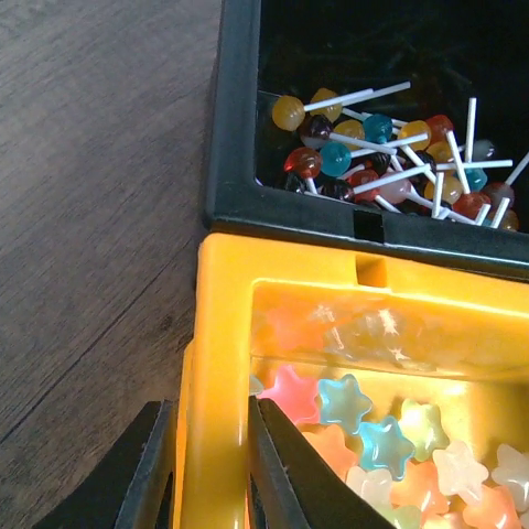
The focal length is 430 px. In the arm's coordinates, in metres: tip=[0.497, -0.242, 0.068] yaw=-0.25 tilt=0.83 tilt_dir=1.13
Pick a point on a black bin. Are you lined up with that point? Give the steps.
Black bin: at (460, 50)
Spot straight below the gripper: (211, 425)
Gap right in the picture ≈ 0.106 m
Gap up in the picture ≈ 0.143 m
Picture right, in the arm's axes = (cos(yaw), sin(yaw)) = (cos(-0.25), sin(-0.25)) = (0.969, -0.247)
Picture up, in the arm's axes = (-sin(yaw), cos(yaw)) = (0.247, 0.969)
Move = gap right × picture right + gap up × picture up = 0.106 × (0.969, -0.247) + 0.143 × (0.247, 0.969) = (0.138, 0.112) m
Goal = tip + move = (0.497, -0.242) + (0.138, 0.112) = (0.635, -0.130) m
Length of the move = √(0.138² + 0.112²) = 0.178 m
Lined up (within 0.02 m)? 0.178 ≥ 0.02, so no
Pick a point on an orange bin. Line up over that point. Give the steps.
Orange bin: at (472, 352)
Spot straight below the gripper: (211, 425)
Gap right in the picture ≈ 0.077 m
Gap up in the picture ≈ 0.019 m
Picture right, in the arm's axes = (cos(yaw), sin(yaw)) = (cos(-0.25), sin(-0.25)) = (0.969, -0.247)
Picture up, in the arm's axes = (-sin(yaw), cos(yaw)) = (0.247, 0.969)
Move = gap right × picture right + gap up × picture up = 0.077 × (0.969, -0.247) + 0.019 × (0.247, 0.969) = (0.079, -0.001) m
Goal = tip + move = (0.497, -0.242) + (0.079, -0.001) = (0.576, -0.243) m
Length of the move = √(0.079² + (-0.001)²) = 0.079 m
Lined up before moving (within 0.02 m)? 0.079 ≥ 0.02, so no
